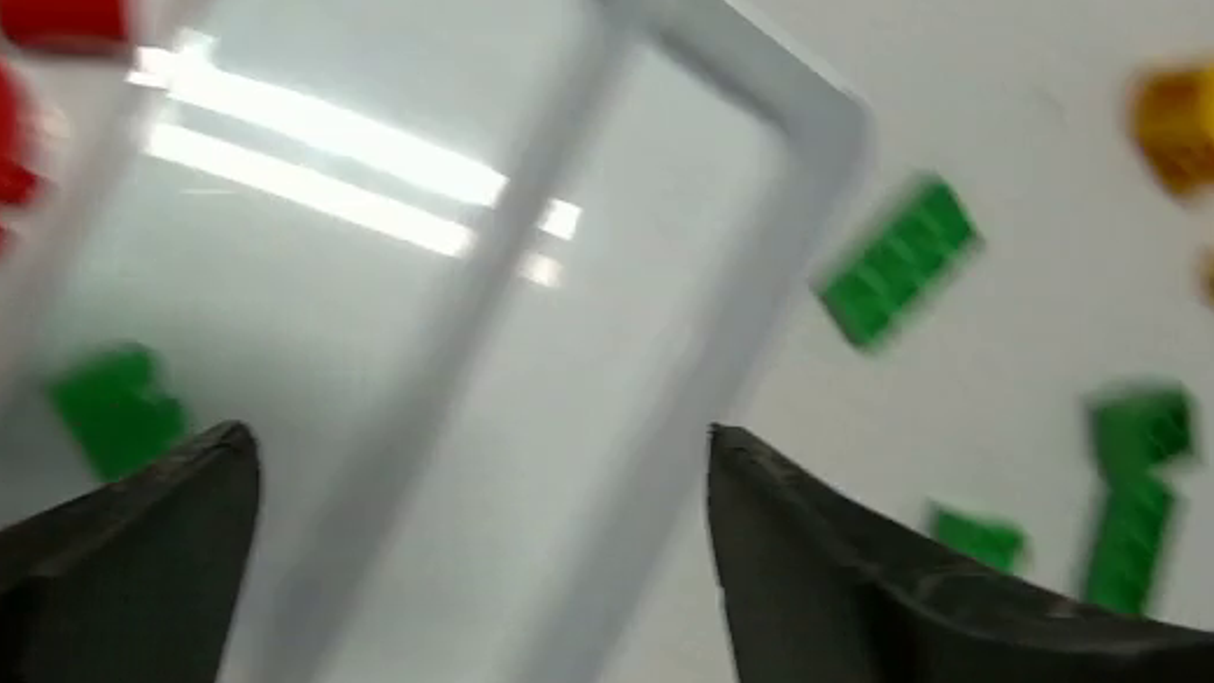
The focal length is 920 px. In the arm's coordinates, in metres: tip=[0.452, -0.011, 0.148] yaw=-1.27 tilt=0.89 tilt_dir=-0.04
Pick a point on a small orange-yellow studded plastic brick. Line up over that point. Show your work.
Small orange-yellow studded plastic brick: at (1205, 117)
Where the gripper would land: (329, 370)
Gap right in the picture ≈ 0.326 m
Gap up in the picture ≈ 0.088 m
Picture right, in the arm's axes = (cos(yaw), sin(yaw)) = (cos(-1.27), sin(-1.27)) = (0.296, -0.955)
Picture up, in the arm's axes = (-sin(yaw), cos(yaw)) = (0.955, 0.296)
Move = gap right · picture right + gap up · picture up = 0.326 · (0.296, -0.955) + 0.088 · (0.955, 0.296) = (0.181, -0.285) m
New position = tip + move = (0.452, -0.011) + (0.181, -0.285) = (0.633, -0.296) m
Length of the move = √(0.181² + (-0.285)²) = 0.338 m
Lined up to begin with (within 0.02 m)? 0.338 ≥ 0.02, so no
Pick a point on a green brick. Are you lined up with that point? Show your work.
Green brick: at (909, 252)
Where the gripper would land: (329, 370)
Gap right in the picture ≈ 0.207 m
Gap up in the picture ≈ 0.036 m
Picture right, in the arm's axes = (cos(yaw), sin(yaw)) = (cos(-1.27), sin(-1.27)) = (0.296, -0.955)
Picture up, in the arm's axes = (-sin(yaw), cos(yaw)) = (0.955, 0.296)
Move = gap right · picture right + gap up · picture up = 0.207 · (0.296, -0.955) + 0.036 · (0.955, 0.296) = (0.096, -0.187) m
New position = tip + move = (0.452, -0.011) + (0.096, -0.187) = (0.548, -0.198) m
Length of the move = √(0.096² + (-0.187)²) = 0.210 m
Lined up (within 0.02 m)? 0.210 ≥ 0.02, so no
